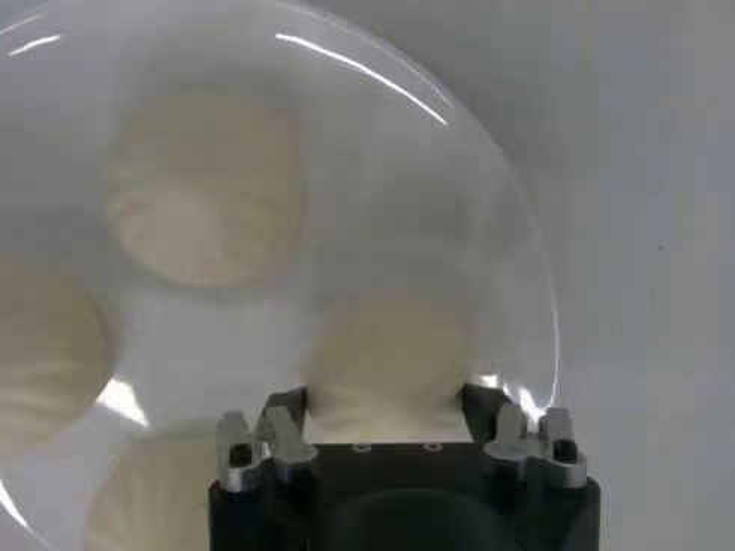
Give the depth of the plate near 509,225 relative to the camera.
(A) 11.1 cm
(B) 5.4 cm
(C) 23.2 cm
C

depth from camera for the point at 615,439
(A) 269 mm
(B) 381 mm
A

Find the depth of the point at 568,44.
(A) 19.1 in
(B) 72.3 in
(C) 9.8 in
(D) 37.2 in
C

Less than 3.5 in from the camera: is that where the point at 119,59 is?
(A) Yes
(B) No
B

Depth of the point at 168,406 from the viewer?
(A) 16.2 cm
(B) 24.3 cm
B

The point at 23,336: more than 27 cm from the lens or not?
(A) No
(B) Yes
A

